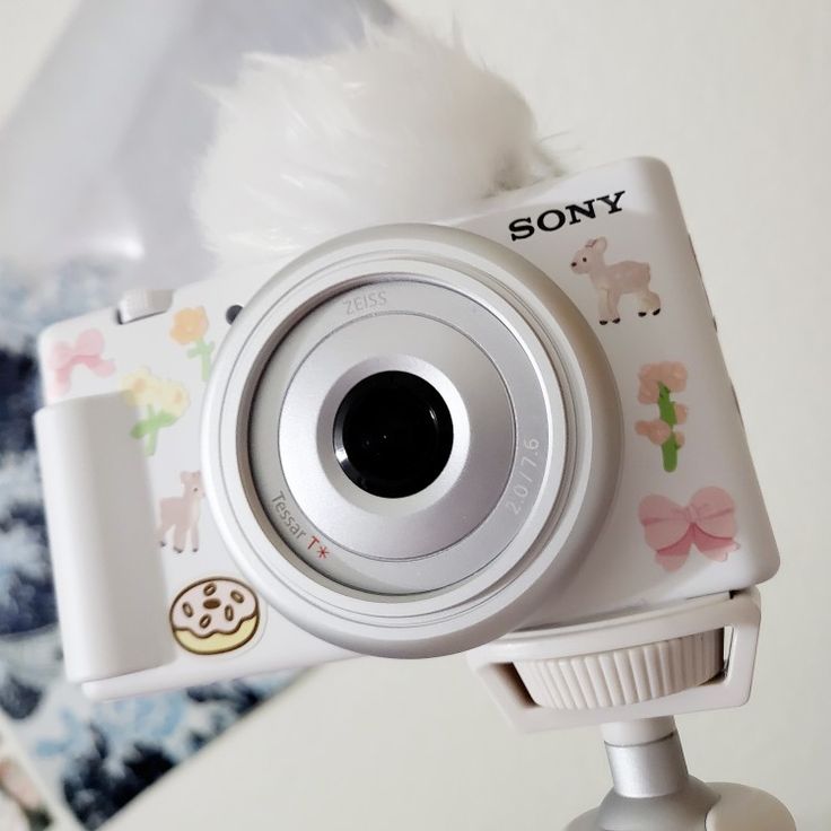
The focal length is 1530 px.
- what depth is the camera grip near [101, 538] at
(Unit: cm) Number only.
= 24.1
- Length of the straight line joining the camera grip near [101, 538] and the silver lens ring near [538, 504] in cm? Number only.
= 7.4
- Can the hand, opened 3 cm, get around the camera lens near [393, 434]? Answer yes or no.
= yes
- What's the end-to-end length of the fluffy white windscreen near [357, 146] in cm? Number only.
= 5.3
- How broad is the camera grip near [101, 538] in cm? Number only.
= 1.6
